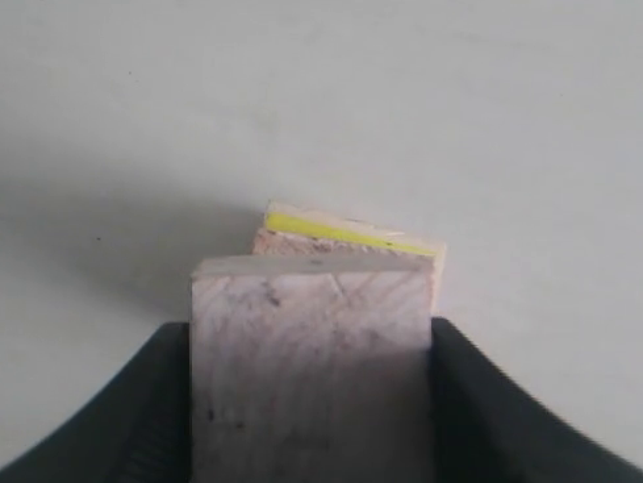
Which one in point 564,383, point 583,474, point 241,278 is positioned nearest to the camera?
point 583,474

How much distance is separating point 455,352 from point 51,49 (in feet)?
1.154

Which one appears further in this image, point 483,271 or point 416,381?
point 483,271

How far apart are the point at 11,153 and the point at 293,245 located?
271mm

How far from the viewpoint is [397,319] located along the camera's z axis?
109 millimetres

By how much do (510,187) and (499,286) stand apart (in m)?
0.054

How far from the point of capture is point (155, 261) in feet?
1.201

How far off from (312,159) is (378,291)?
0.263 m

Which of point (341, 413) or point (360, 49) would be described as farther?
point (360, 49)

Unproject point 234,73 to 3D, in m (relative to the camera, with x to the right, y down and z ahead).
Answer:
(-0.051, -0.098, 0.370)

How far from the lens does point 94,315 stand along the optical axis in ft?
1.201

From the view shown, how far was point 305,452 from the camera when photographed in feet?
0.349

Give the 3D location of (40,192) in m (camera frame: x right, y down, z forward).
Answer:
(-0.163, -0.028, 0.372)

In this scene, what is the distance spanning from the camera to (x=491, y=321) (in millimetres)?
355

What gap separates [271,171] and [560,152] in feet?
0.524

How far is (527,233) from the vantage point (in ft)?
1.171

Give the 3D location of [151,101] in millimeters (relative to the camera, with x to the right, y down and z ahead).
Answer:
(-99, -82, 372)

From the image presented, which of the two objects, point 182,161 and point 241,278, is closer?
point 241,278

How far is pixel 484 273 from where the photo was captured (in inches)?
14.05

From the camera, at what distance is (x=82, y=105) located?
37.4cm

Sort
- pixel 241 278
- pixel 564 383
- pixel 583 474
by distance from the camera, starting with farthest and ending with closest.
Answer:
pixel 564 383 → pixel 241 278 → pixel 583 474

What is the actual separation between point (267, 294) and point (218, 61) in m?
0.293

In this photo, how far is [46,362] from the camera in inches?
14.40
